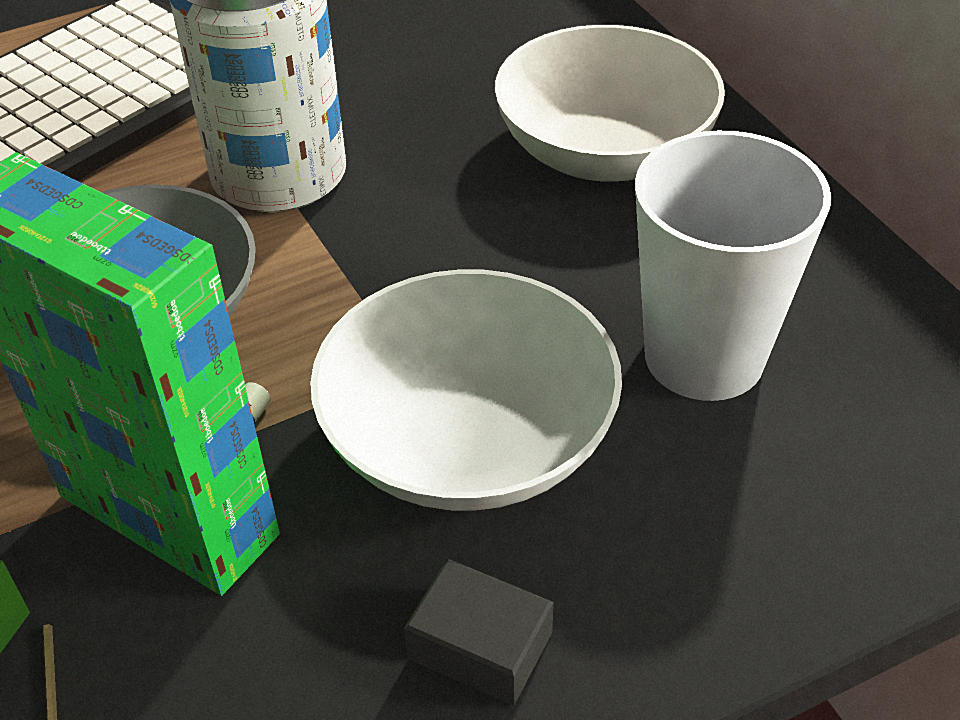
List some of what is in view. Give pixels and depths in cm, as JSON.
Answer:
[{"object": "box", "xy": [130, 373], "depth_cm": 41.8}, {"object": "block", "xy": [479, 631], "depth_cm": 46.5}]

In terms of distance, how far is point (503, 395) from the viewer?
22.72 inches

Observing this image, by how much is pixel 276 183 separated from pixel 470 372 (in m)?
0.163

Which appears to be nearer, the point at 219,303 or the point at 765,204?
the point at 219,303

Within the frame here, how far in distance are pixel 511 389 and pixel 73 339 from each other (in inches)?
8.65

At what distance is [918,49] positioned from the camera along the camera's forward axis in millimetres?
742

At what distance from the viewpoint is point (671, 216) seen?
56.9cm

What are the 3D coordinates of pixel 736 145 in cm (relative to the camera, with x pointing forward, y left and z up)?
(55.1, -11.6, 9.7)

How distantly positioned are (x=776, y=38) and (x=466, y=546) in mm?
512

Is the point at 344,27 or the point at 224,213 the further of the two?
the point at 344,27

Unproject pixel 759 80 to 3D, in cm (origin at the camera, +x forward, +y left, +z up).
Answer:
(90.5, -20.7, 20.7)

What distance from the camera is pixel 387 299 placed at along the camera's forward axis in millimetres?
575

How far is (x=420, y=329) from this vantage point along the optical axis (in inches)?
23.10

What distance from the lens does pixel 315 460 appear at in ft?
1.829

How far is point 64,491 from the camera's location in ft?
1.763

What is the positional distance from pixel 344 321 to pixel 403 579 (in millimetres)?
124

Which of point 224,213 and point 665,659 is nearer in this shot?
point 665,659

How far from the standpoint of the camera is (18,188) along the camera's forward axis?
0.430 meters
